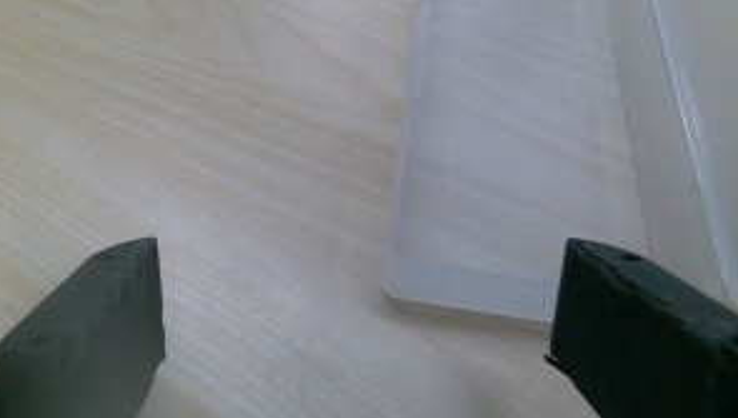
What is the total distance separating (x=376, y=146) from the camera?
0.165m

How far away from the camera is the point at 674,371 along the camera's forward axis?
0.073 meters

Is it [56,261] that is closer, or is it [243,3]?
[56,261]

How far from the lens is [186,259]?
0.138 metres

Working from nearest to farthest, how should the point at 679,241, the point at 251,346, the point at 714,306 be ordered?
the point at 714,306 < the point at 251,346 < the point at 679,241

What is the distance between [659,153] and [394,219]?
0.083 m

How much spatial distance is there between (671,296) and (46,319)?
0.084 metres

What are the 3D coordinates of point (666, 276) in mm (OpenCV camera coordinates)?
(44, 10, 85)

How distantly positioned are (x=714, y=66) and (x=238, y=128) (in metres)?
0.159

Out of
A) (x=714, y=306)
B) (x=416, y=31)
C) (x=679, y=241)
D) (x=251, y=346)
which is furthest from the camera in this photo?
(x=416, y=31)

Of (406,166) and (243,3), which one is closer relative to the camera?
(406,166)

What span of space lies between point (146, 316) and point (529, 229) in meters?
0.103

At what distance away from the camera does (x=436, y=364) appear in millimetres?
127

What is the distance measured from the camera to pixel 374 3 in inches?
8.12

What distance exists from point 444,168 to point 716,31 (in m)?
0.120

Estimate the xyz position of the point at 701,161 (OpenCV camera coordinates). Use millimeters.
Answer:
(96, -13, 170)

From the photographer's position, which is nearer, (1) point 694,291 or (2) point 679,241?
(1) point 694,291

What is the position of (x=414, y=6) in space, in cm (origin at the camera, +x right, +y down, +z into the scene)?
(1.6, -7.4, 20.7)

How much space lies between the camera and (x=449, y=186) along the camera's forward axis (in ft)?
0.519

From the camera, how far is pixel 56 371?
0.059 metres

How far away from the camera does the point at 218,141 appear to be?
0.163 meters

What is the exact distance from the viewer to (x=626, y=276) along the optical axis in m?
0.084
